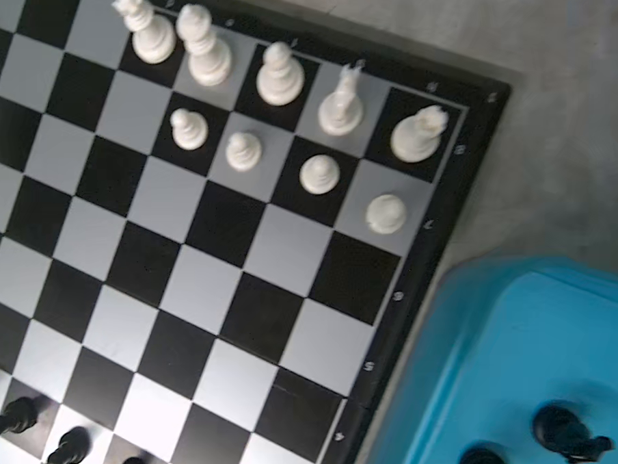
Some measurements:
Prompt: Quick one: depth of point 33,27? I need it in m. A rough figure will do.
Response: About 0.22 meters

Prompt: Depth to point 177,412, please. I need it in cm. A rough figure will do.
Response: About 21 centimeters

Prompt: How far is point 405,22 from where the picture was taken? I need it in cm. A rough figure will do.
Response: About 24 centimeters

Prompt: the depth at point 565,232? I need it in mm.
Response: About 238 millimeters

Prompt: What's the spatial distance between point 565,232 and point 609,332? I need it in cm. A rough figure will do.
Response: About 4 centimeters

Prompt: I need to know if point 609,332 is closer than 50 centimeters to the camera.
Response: Yes

